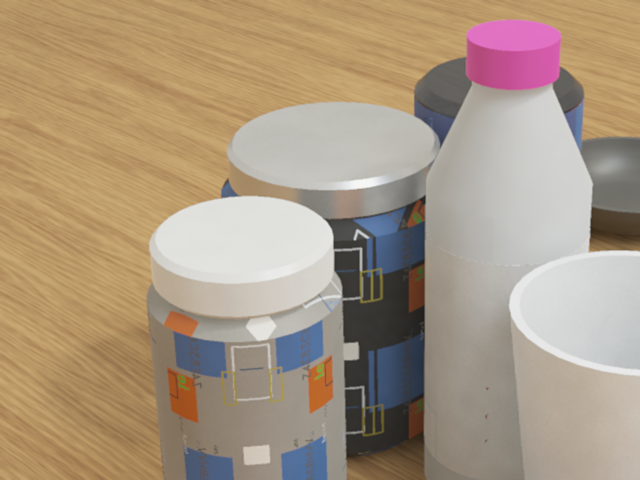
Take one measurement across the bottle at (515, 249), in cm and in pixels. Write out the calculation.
Actual span ≈ 5.4 cm
Edge pixels: (425, 249), (587, 250)
Span in the image = √((587 − 425)² + (250 − 249)²) = 162 px
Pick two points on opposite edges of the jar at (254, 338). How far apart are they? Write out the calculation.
Actual span ≈ 5.8 cm
Edge pixels: (150, 341), (342, 337)
Span in the image = √((342 − 150)² + (341 − 337)²) = 192 px
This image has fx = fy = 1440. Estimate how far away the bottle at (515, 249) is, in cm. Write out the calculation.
Distance = focal length × actual span ÷ span in the image = 1440 × 5.4 ÷ 162 = 48.0 cm
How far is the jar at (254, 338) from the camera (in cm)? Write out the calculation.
Distance = focal length × actual span ÷ span in the image = 1440 × 5.8 ÷ 192 = 43.5 cm
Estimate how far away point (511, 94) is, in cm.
45.9
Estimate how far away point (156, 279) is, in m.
0.429
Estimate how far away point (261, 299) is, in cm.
41.4
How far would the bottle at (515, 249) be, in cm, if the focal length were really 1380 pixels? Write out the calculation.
Distance = focal length × actual span ÷ span in the image = 1380 × 5.4 ÷ 162 = 46.0 cm
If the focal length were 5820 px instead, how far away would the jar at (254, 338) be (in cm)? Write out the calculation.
Distance = focal length × actual span ÷ span in the image = 5820 × 5.8 ÷ 192 = 175.8 cm
